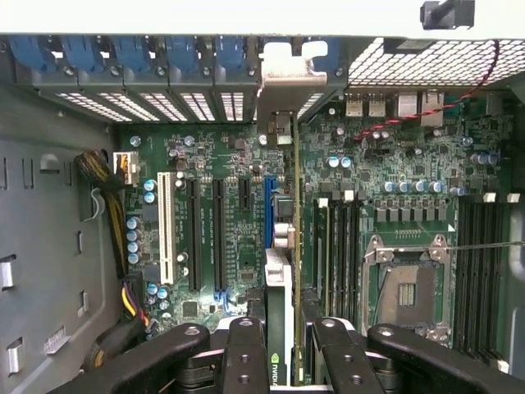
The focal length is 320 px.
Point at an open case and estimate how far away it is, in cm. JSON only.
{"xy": [49, 272], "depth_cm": 16.8}
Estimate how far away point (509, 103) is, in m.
0.258
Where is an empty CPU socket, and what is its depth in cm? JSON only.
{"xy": [406, 286], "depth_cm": 27.2}
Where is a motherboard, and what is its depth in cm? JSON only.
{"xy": [230, 163], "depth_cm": 25.7}
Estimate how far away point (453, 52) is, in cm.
16.4
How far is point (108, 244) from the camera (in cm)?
24.1
